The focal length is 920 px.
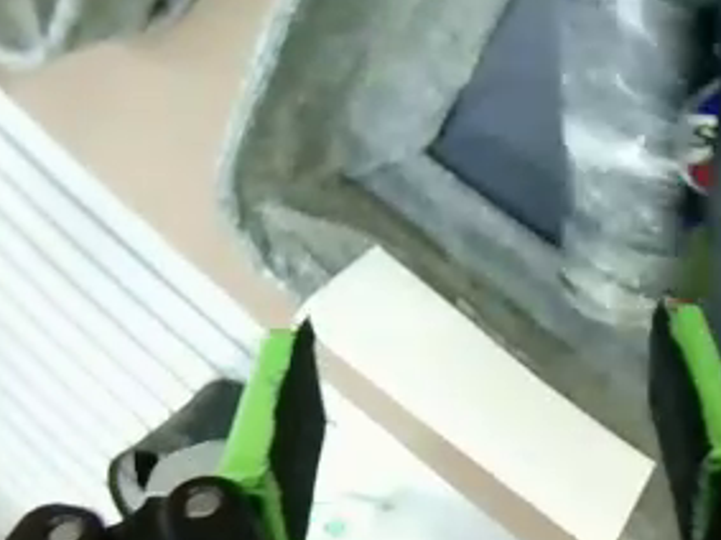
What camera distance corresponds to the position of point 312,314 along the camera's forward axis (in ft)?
1.01

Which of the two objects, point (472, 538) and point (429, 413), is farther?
point (472, 538)

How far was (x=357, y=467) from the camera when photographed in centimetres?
60.5

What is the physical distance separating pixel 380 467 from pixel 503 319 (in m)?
0.29

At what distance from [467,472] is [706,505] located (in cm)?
31.4

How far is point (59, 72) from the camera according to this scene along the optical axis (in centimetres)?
42.1

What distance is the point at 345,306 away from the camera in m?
0.31

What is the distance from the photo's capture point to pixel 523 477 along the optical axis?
299mm

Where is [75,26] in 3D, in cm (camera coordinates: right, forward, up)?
(-10.4, 31.6, 8.4)

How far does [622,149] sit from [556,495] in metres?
0.12

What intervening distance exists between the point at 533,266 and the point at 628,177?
6.0 centimetres

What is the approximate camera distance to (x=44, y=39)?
342 millimetres

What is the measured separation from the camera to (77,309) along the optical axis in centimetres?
65.3

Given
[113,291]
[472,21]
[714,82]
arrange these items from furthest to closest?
1. [113,291]
2. [472,21]
3. [714,82]

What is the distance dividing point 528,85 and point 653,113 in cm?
5.5

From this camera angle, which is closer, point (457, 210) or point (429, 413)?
point (429, 413)

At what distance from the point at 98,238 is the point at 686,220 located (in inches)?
17.16

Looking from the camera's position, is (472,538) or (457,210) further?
(472,538)

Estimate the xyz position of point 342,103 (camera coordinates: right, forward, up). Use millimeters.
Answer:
(-7, 337, 61)

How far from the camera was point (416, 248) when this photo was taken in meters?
0.35

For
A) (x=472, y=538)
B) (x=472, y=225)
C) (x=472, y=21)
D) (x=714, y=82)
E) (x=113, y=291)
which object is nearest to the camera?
(x=714, y=82)

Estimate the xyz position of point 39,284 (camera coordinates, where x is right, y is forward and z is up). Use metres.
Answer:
(-0.235, 0.657, -0.014)

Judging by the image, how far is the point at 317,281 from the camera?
315 mm
